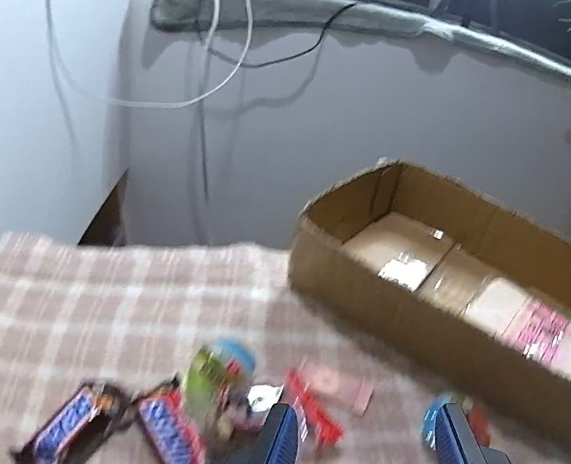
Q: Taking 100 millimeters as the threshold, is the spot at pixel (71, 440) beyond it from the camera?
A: Yes.
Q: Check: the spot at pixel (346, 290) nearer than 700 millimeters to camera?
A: Yes.
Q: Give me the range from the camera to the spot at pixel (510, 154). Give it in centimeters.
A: 70.0 centimeters, roughly.
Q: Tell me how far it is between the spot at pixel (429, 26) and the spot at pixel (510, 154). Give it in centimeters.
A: Around 29.7 centimeters, point to point.
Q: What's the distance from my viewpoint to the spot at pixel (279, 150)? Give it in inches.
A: 28.4 inches.
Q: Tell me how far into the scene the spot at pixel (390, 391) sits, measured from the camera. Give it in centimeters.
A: The depth is 24.4 centimeters.
